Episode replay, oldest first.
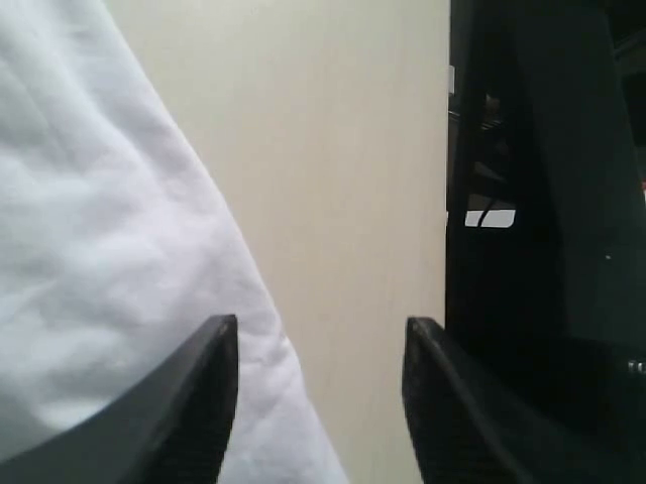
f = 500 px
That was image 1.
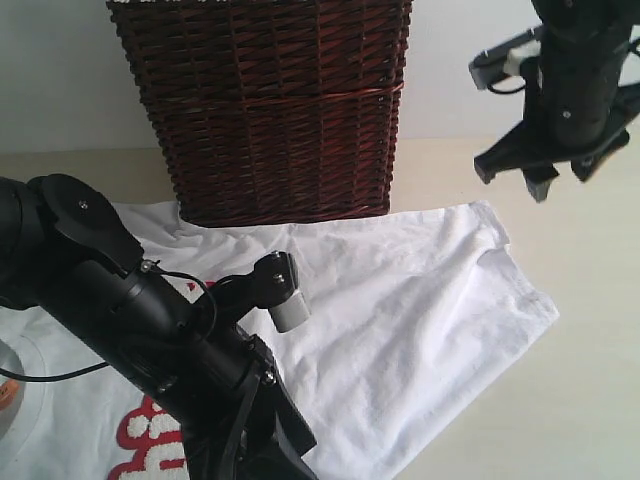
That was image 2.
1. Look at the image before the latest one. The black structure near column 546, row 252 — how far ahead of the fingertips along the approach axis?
Roughly 26.4 centimetres.
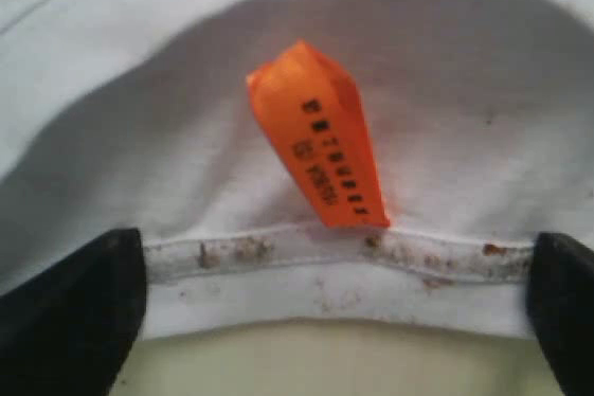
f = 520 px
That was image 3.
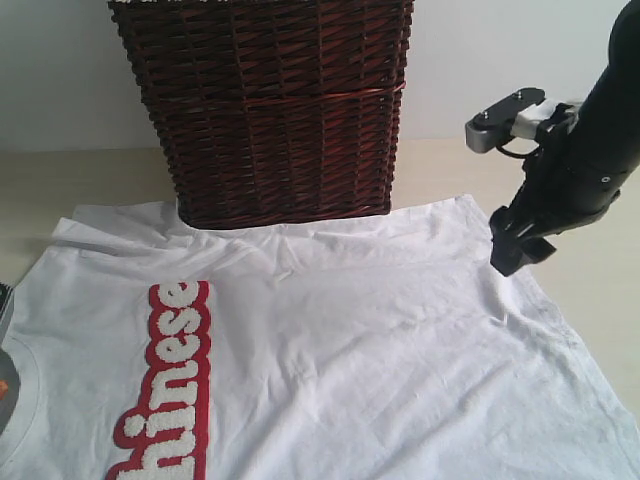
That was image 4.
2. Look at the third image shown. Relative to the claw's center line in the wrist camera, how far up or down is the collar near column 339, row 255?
Shift 0.4 centimetres up to line up.
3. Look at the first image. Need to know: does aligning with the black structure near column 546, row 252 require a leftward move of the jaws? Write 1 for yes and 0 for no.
0
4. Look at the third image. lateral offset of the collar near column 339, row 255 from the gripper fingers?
It's 0.1 centimetres to the left.
